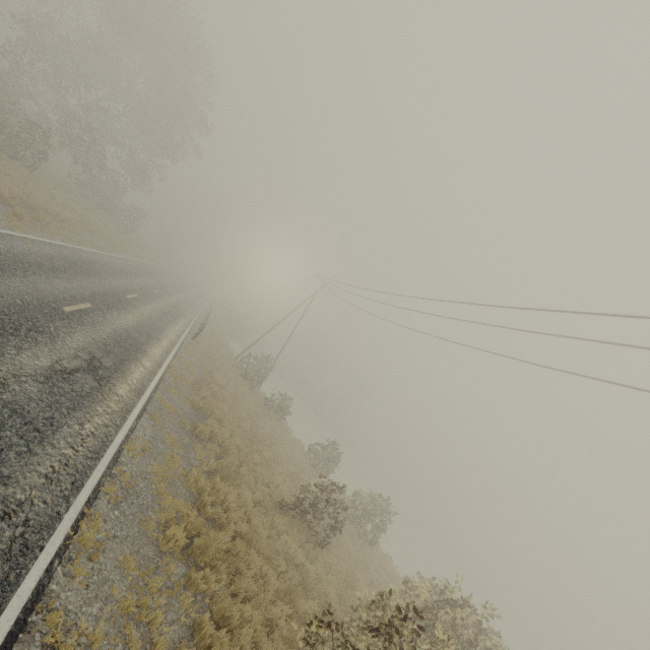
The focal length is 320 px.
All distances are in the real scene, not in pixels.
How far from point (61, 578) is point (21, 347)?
5.12m

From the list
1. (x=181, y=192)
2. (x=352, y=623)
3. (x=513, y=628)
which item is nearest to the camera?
(x=352, y=623)

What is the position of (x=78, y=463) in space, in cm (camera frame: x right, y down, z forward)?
(-473, 266, 624)

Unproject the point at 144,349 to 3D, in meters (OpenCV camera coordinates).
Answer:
(-7.56, 1.04, 13.63)

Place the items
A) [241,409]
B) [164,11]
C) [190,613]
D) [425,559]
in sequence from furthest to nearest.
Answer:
[425,559] → [164,11] → [241,409] → [190,613]

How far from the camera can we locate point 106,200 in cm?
3334

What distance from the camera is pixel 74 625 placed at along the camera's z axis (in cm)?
435

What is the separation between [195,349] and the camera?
22.1 meters

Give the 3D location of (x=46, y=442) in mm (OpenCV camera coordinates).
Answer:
(-5107, 2149, 5953)

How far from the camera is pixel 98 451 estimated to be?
693cm

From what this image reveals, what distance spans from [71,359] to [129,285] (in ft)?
41.2

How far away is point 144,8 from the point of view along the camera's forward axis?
89.1 ft

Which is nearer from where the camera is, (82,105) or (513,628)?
(82,105)

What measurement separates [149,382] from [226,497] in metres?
5.01

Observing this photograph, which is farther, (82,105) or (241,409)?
(82,105)

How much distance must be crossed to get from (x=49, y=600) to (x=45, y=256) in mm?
12741

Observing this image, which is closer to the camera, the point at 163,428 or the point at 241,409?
the point at 163,428

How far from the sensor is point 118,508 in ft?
21.1

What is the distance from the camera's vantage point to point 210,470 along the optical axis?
10.5 metres
